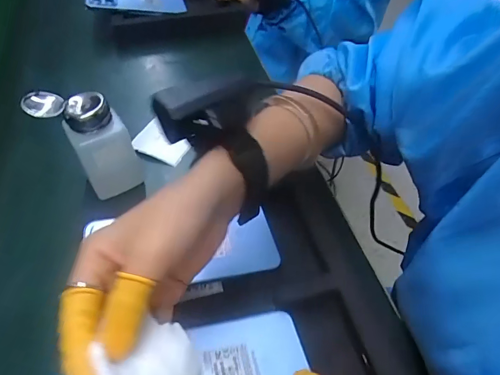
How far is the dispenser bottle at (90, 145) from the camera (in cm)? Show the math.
Edge pixels: (36, 91), (124, 192)
Real size ≈ 13.6 cm
Size in pixels = √((124 − 36)² + (192 − 91)²) = 134 px
Focal length ≈ 370 px
Distance from the camera = focal length × real size ÷ size in pixels = 370 × 13.6 ÷ 134 = 37.6 cm
